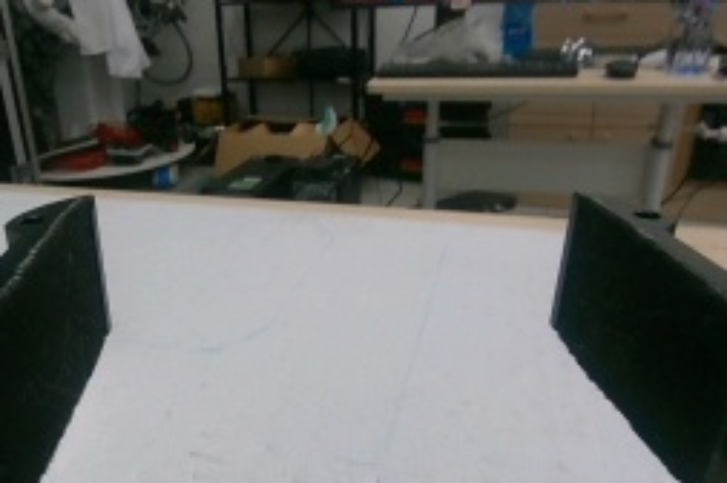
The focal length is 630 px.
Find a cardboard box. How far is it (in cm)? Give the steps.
Pixel: (257, 136)
Opposite edges: (220, 148), (369, 135)
Apparent span = √((369 - 220)² + (148 - 135)²) = 150 px
True span ≈ 63.9 cm
Distance from the camera = focal length × true span / apparent span = 630 × 63.9 / 150 = 268.4 cm
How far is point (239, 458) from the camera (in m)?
0.22
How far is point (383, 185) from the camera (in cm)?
266.2
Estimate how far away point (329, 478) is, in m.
0.20
